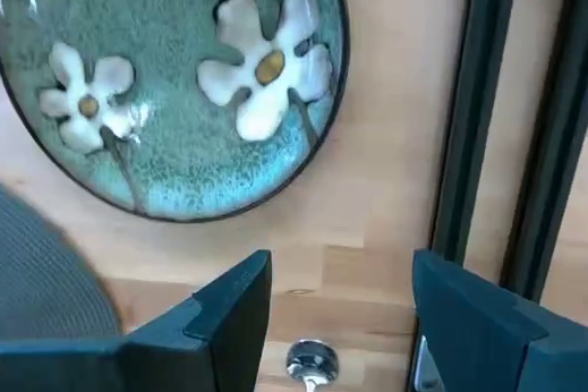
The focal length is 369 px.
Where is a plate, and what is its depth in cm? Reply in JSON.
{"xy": [171, 102], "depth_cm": 24.2}
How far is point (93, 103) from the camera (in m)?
0.240
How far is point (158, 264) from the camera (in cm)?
28.1
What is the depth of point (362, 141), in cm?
24.1
